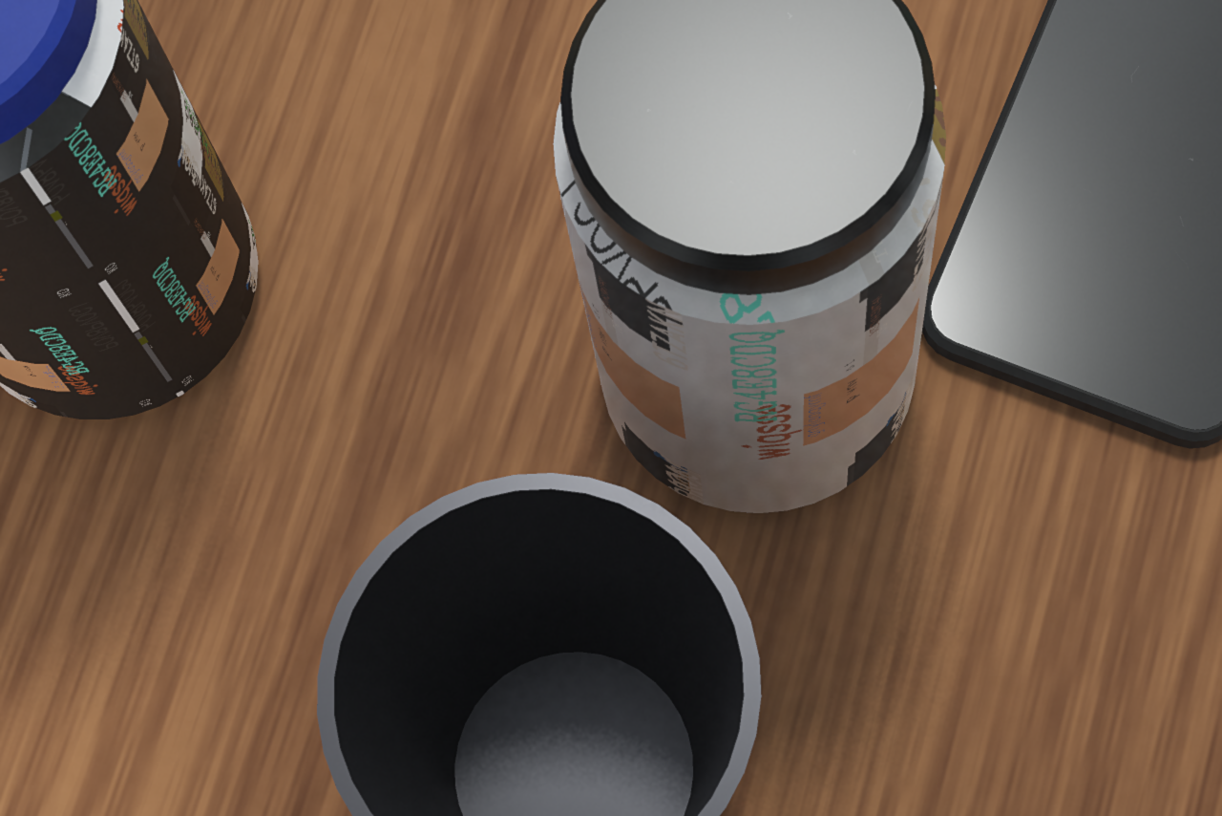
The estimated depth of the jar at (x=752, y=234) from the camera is 16.8 inches.
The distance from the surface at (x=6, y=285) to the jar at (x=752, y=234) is 5.9 inches.
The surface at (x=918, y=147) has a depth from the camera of 16.9 inches.
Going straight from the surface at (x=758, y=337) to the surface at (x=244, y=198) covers 7.1 inches.
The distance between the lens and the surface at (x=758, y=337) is 17.7 inches.
